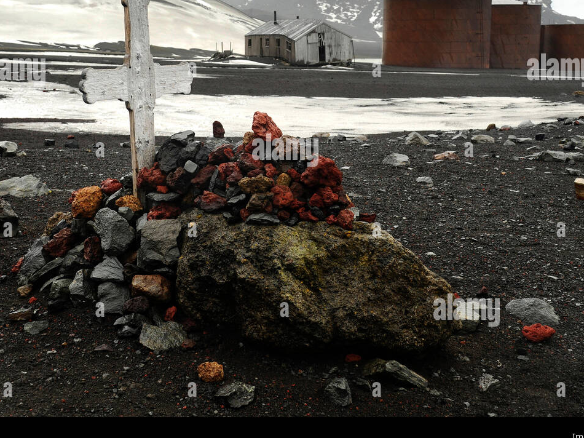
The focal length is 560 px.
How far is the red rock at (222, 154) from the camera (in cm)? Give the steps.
Edges: (208, 161), (234, 152)
True size ≈ 22.0 cm
Size in the image = √((234 − 208)² + (161 − 152)²) = 28 px
Depth = focal length × true size / size in the image = 560 × 22.0 / 28 = 440.0 cm
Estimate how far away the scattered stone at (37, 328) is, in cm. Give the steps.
Edges: (23, 329), (48, 325)
True size ≈ 17.5 cm
Size in the image = √((48 − 23)² + (329 − 325)²) = 25 px
Depth = focal length × true size / size in the image = 560 × 17.5 / 25 = 392.0 cm
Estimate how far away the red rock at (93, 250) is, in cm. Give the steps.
Edges: (89, 236), (95, 265)
True size ≈ 23.1 cm
Size in the image = √((95 − 89)² + (265 − 236)²) = 30 px
Depth = focal length × true size / size in the image = 560 × 23.1 / 30 = 431.2 cm
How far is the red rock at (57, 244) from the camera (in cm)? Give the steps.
Edges: (44, 254), (70, 228)
True size ≈ 29.9 cm
Size in the image = √((70 − 44)² + (254 − 228)²) = 37 px
Depth = focal length × true size / size in the image = 560 × 29.9 / 37 = 452.5 cm
